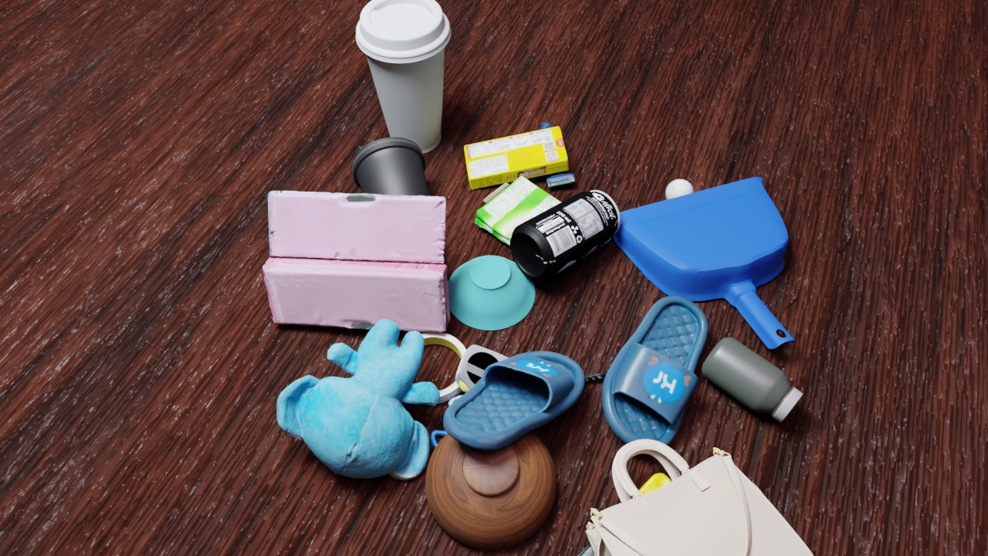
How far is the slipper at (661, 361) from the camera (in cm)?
84.9
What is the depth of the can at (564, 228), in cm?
95.8
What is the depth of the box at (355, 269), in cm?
88.3
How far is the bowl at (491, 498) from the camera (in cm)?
77.0
